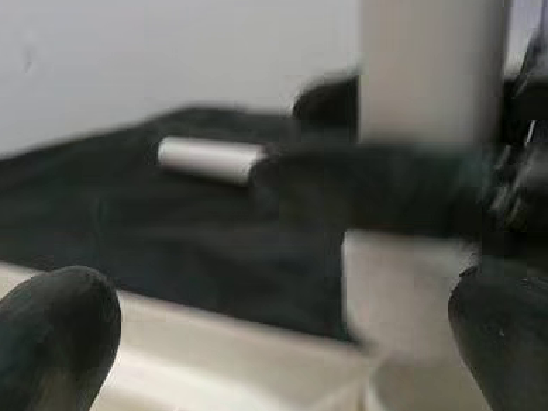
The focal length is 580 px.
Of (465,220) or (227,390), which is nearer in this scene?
(465,220)

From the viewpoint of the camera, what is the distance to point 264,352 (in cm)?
22.3

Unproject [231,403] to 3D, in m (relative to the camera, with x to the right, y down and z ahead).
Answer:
(-0.016, 0.075, 0.213)

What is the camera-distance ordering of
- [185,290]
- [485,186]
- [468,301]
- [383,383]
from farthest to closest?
1. [185,290]
2. [383,383]
3. [485,186]
4. [468,301]

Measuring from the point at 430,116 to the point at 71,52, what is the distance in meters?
0.489

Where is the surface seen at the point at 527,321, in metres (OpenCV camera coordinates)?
(0.035, 0.016, 0.079)

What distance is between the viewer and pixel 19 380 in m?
0.062

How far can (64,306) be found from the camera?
0.079 metres

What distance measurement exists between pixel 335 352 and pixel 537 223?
0.098 m

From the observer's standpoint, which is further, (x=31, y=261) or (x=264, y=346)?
(x=31, y=261)

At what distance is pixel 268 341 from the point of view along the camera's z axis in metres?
0.221

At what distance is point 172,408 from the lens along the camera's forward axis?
20.9 cm

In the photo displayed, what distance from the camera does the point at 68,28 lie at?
1.809ft

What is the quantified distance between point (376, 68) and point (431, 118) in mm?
20

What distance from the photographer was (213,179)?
1.515ft

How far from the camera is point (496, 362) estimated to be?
0.087 m

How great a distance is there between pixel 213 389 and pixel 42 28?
43.8 centimetres

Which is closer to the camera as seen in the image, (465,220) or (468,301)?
(468,301)

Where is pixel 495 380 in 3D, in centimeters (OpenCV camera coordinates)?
(3.4, 2.7, 8.8)

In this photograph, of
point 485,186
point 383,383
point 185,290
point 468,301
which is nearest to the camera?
point 468,301

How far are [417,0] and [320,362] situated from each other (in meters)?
0.129

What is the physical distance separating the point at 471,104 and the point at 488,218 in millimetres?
31

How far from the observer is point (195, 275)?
0.323 m
